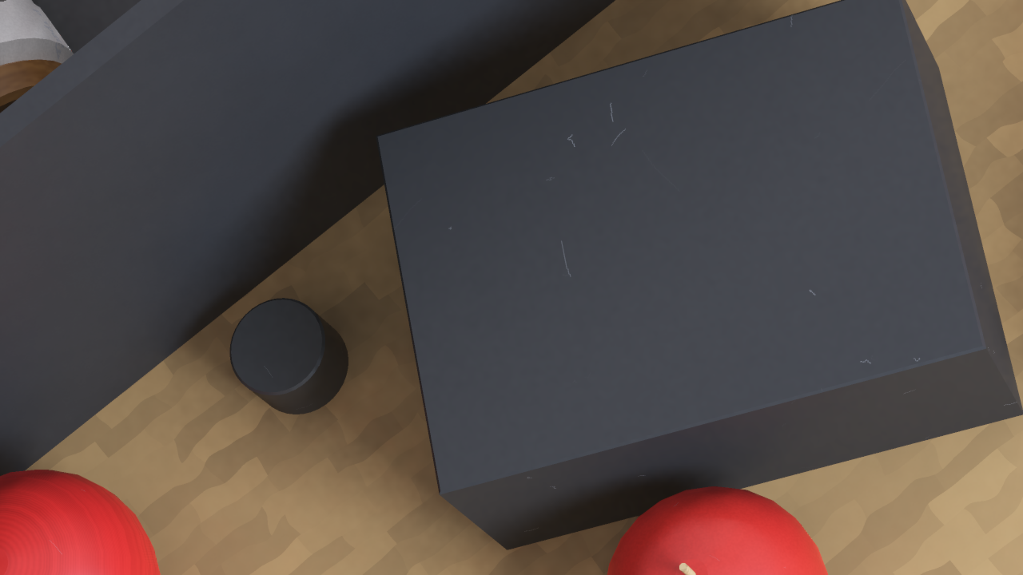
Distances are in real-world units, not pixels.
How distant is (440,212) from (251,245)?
95 millimetres

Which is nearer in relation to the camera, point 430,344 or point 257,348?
point 430,344

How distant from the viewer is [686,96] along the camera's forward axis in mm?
1063

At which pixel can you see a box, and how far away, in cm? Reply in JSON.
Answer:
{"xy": [694, 273], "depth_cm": 104.4}

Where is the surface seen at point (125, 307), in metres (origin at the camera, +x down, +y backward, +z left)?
(0.006, -1.128, 0.125)

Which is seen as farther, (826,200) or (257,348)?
(257,348)

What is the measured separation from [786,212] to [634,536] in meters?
0.107

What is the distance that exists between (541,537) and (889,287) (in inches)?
6.00

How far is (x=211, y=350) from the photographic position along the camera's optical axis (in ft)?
3.823

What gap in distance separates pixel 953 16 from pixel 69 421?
1.060ft

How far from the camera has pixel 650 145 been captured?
106.2cm

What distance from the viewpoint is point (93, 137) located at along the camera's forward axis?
1.040m

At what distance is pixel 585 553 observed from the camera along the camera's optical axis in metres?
1.104

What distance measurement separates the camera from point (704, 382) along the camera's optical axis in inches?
40.66

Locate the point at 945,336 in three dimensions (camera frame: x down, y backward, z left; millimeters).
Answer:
(14, -1015, -127)

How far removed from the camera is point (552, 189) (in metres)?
1.067

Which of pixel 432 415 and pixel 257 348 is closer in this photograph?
pixel 432 415

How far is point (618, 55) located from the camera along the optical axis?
1155mm
